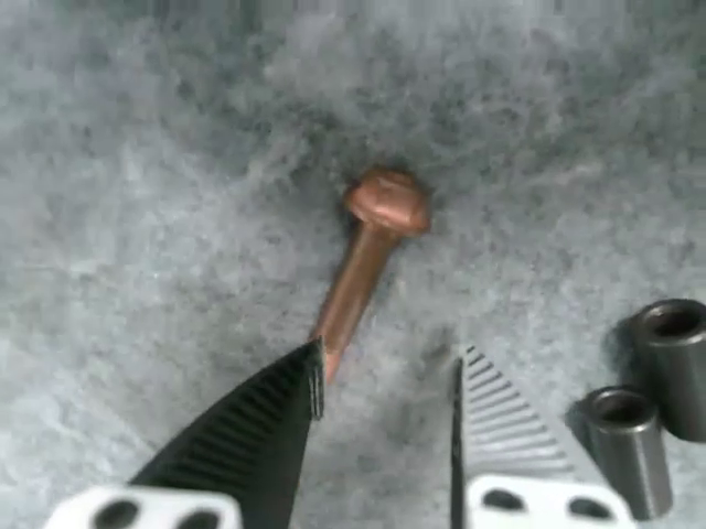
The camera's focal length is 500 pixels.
Input: For the log: distance between the bolt near [370, 258] and the point at [311, 254] (millimeters)? Tell me briefly.
Output: Straight line: 18 millimeters.
Input: How far are the point at [496, 266] and the point at [153, 38] from each other (millimeters)? Tell me briefly.
Output: About 100 millimeters apart.
Input: Let me know the depth of the bolt near [370, 258]. (Unit: millimeters) Tell me briefly.
Output: That's 125 millimeters.
Input: Please determine how far apart the point at [515, 140] and the point at [257, 211] are. (Unit: millimeters) Tell me briefly.
Output: Somewhere around 66 millimeters.
Input: Guess how far the point at [257, 211] is from the lens. (Unit: millimeters) Tell me briefly.
Output: The depth is 130 millimeters.
Input: what is the distance from camera to the point at [97, 206] minus the distance to the point at [292, 424]
(Unit: millimeters) Tell me briefly.
Output: Depth difference is 30 millimeters.
Input: Between the point at [292, 424] and the point at [97, 206], what's the distance (millimeters)? Tell me briefly.
Output: It's about 80 millimeters.
